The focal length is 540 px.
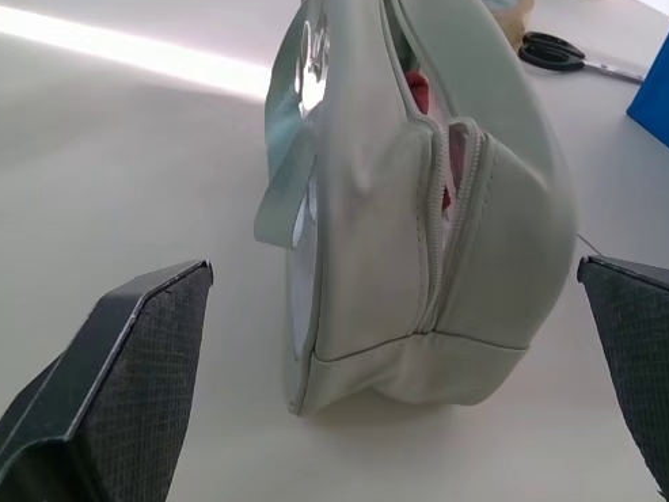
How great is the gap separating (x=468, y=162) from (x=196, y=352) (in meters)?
0.11

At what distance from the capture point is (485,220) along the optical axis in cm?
17.2

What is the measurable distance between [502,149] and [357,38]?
61mm

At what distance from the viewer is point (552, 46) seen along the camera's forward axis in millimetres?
549

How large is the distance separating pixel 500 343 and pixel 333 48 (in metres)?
0.12

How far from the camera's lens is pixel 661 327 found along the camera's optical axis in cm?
7.6

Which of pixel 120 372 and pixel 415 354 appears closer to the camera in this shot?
pixel 120 372

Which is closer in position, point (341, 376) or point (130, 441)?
point (130, 441)

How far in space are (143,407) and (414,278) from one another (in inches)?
4.73

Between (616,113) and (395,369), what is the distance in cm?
41.4

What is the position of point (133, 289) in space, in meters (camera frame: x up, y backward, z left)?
(-0.006, -0.081, 0.030)

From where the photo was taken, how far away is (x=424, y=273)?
0.18 meters

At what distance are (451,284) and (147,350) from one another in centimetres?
12.7

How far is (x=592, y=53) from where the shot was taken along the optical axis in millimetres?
576

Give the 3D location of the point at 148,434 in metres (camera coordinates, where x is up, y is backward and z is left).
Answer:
(-0.024, -0.070, 0.024)

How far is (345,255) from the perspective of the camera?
165 mm

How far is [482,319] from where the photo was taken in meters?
0.19

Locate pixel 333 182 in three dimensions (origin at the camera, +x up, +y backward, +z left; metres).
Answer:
(0.020, -0.160, 0.000)

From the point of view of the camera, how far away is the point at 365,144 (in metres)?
0.16

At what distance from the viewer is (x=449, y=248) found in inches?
6.89
